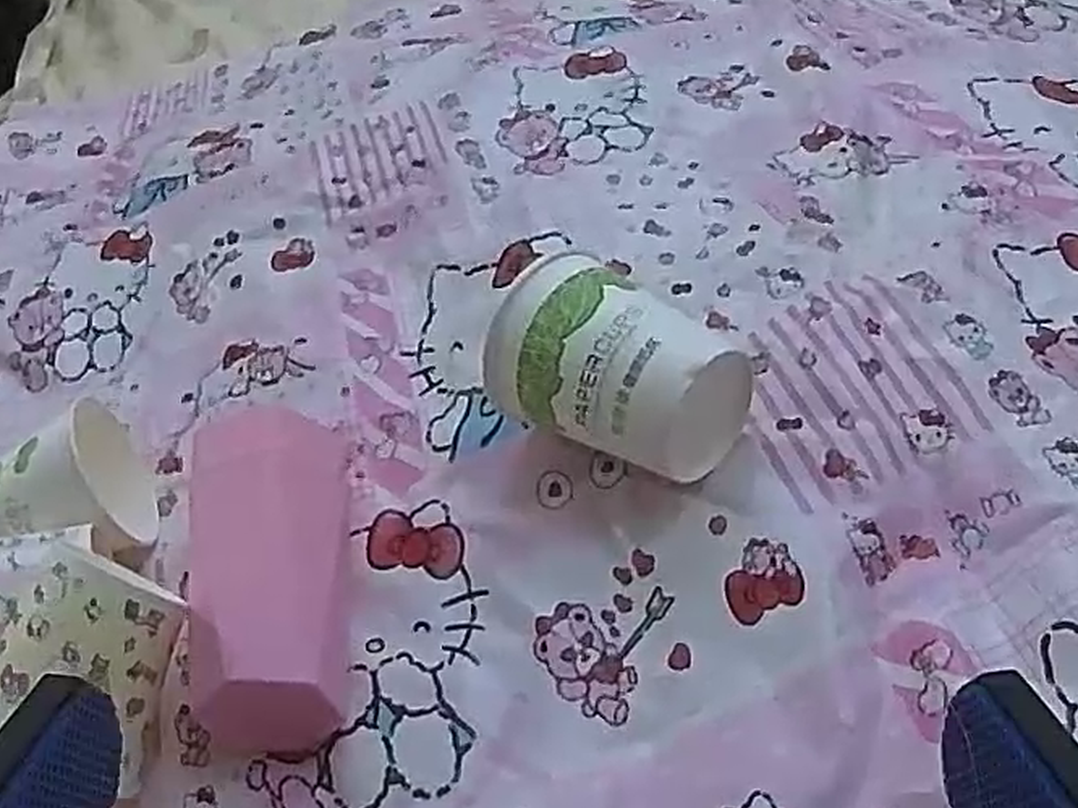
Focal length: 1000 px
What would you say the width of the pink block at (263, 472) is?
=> 5.6 cm
